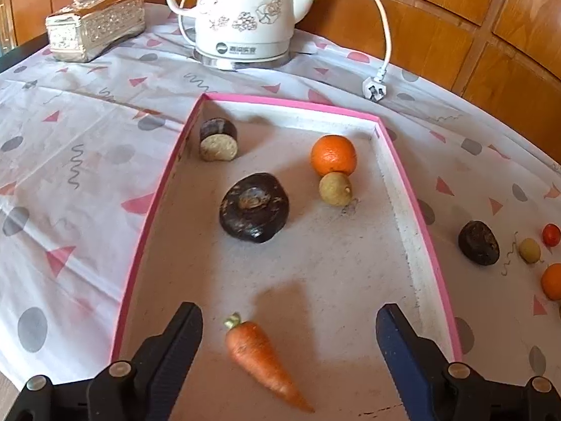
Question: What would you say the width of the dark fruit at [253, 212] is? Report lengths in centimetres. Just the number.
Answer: 4.7

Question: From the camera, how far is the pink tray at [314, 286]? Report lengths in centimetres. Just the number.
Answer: 19.8

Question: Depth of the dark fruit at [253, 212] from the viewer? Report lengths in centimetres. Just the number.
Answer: 19.6

